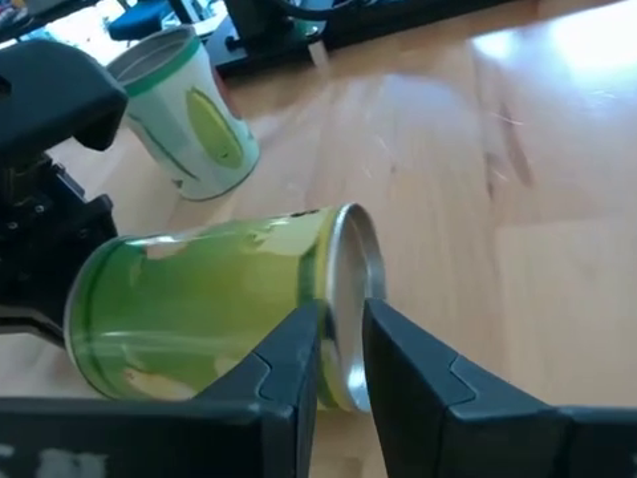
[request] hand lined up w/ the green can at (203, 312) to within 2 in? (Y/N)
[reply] Y.
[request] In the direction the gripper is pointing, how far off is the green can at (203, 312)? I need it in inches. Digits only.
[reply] 0.4
